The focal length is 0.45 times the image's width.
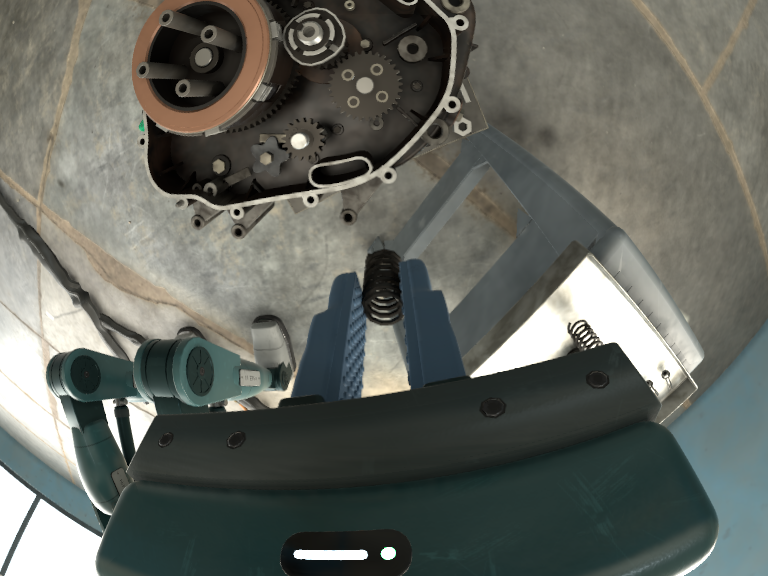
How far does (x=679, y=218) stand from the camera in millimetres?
718

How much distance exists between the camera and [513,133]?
646mm

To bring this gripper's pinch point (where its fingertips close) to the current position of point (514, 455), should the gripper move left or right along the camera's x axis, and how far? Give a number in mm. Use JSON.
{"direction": "right", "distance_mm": 21}

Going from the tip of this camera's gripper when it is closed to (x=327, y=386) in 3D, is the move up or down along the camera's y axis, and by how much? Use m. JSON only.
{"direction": "down", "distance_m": 0.027}

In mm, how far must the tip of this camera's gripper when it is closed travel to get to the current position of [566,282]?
172

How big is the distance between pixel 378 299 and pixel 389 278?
1.9 centimetres

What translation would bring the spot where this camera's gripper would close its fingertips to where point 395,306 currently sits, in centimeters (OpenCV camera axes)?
(0.6, 0.9, 0.3)

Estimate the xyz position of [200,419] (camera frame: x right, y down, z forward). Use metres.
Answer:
(-0.042, 0.030, 0.069)

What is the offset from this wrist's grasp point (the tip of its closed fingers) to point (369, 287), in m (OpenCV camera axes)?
(-0.006, 0.001, -0.005)

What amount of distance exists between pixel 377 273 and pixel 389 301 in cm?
1.7

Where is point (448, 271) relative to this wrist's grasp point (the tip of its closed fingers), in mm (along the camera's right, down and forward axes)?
(151, -38, 652)

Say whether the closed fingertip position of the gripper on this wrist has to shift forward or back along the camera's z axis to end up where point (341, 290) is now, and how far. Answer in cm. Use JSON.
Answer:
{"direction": "back", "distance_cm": 1.8}

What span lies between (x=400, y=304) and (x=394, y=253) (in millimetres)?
40

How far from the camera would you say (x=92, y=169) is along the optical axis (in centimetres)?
65.1

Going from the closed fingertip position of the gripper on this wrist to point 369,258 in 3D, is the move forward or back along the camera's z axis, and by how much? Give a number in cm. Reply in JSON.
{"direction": "forward", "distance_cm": 2.0}

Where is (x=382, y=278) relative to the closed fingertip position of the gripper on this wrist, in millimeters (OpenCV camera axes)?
(0, -3, -6)

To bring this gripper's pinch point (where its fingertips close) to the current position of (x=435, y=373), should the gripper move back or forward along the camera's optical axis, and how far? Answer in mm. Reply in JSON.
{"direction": "back", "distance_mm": 68}

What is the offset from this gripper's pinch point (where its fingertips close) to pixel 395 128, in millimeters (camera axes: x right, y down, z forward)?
(10, -134, 122)

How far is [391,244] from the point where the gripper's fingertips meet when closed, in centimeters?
51.6

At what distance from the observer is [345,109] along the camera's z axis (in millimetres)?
248
